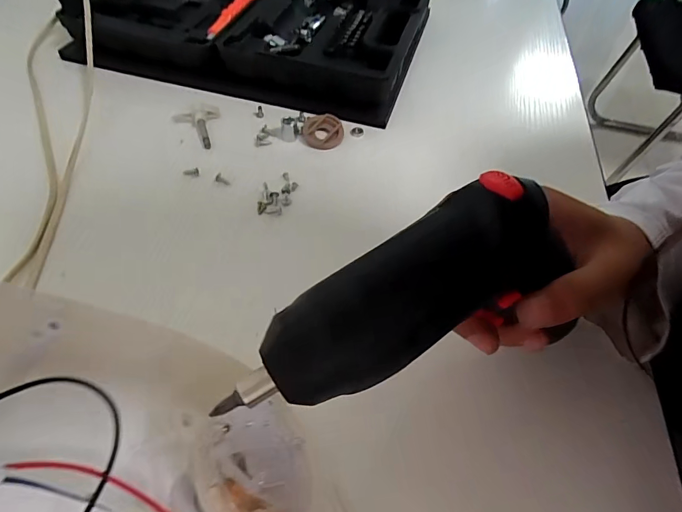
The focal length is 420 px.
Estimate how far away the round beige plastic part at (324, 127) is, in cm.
36.5
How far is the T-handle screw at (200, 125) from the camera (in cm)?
36.2
